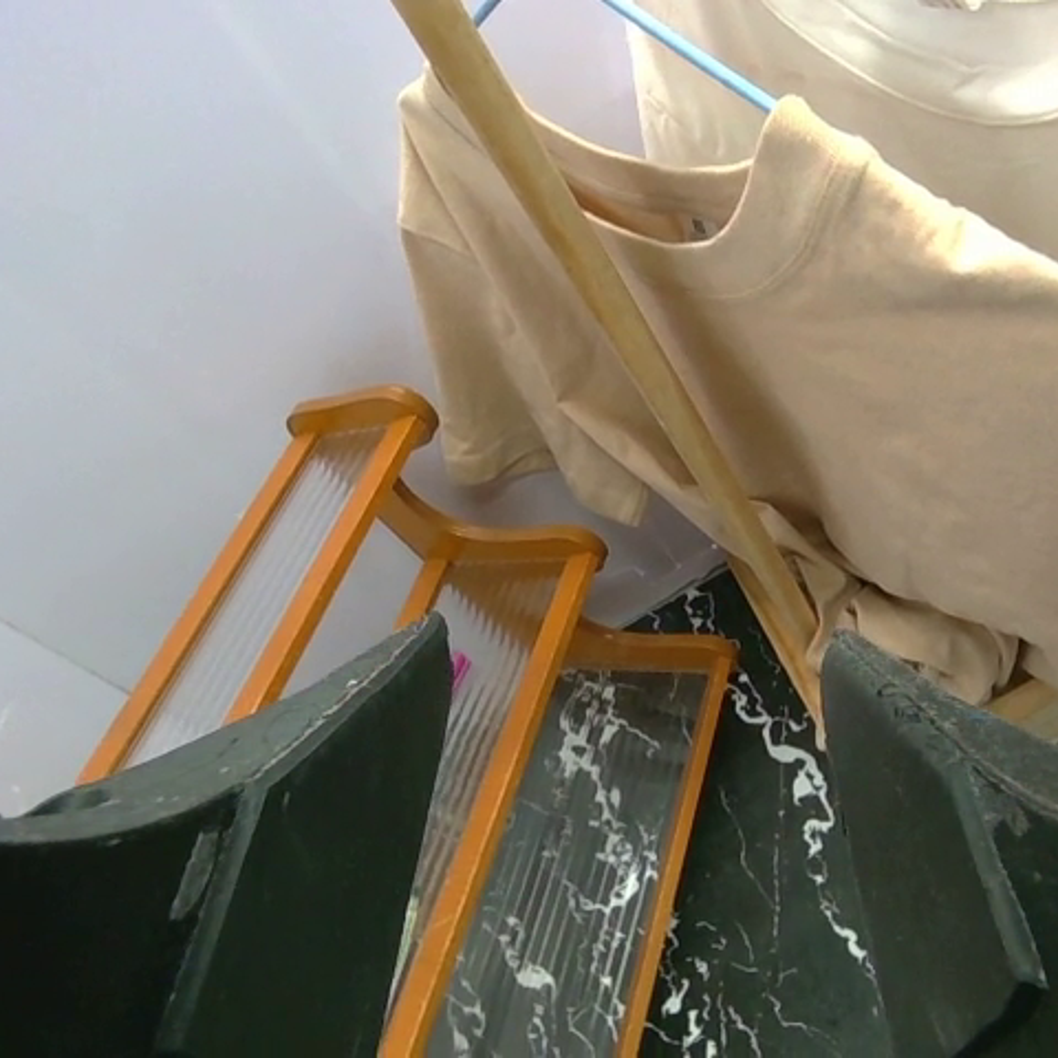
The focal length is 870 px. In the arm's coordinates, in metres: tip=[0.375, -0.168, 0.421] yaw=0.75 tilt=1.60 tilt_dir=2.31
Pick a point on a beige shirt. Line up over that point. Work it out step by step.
Beige shirt: at (1001, 472)
Where the gripper would land: below the image
Error right in the image ≈ 0.077 m
Error up in the image ≈ 0.118 m
Image right, in the arm's axes = (cos(yaw), sin(yaw)) = (cos(0.75), sin(0.75)) = (0.732, 0.682)
Image up, in the arm's axes = (-sin(yaw), cos(yaw)) = (-0.682, 0.732)
Move = error right × image right + error up × image up = 0.077 × (0.732, 0.682) + 0.118 × (-0.682, 0.732) = (-0.024, 0.139) m
Target = tip + move = (0.375, -0.168) + (-0.024, 0.139) = (0.351, -0.029) m
Length of the move = √((-0.024)² + 0.139²) = 0.141 m
Lined up before the move (within 0.02 m)? 0.141 ≥ 0.02, so no
